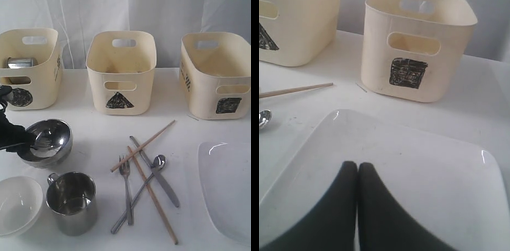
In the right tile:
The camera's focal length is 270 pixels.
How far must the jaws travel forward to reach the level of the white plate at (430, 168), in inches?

7.8 in

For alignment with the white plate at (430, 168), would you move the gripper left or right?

Right

